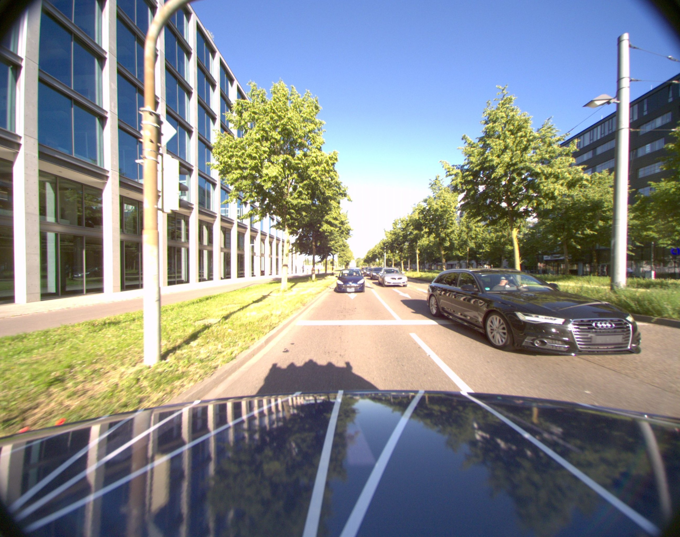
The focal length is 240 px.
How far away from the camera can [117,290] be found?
14648 millimetres

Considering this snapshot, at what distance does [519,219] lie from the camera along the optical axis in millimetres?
12197

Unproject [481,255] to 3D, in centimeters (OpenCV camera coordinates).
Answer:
(3006, -339, 5111)

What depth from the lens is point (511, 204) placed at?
493 inches

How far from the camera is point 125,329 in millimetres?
6595

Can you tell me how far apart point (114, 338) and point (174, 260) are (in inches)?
761

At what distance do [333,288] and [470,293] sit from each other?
46.9 ft

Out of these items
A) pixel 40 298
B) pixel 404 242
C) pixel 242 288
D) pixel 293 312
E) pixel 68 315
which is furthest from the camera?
pixel 404 242

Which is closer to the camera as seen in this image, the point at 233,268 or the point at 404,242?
the point at 233,268

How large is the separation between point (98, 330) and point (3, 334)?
235 centimetres

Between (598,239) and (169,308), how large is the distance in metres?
44.4

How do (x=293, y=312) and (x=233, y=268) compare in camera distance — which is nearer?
(x=293, y=312)

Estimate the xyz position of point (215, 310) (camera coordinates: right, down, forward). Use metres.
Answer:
(-4.75, 1.48, 9.00)

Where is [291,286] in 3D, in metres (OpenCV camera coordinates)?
(-3.96, 1.20, 19.17)

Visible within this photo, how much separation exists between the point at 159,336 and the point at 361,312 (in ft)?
19.4

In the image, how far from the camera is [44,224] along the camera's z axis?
12763 millimetres

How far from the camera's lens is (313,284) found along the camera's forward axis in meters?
20.7

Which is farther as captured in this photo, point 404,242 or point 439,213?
point 404,242

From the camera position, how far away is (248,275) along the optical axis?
33.1 m

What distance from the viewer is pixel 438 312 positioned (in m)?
7.46

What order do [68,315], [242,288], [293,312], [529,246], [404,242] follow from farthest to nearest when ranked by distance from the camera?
[529,246]
[404,242]
[242,288]
[68,315]
[293,312]

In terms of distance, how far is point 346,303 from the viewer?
11.0m

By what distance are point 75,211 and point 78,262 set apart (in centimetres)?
1435
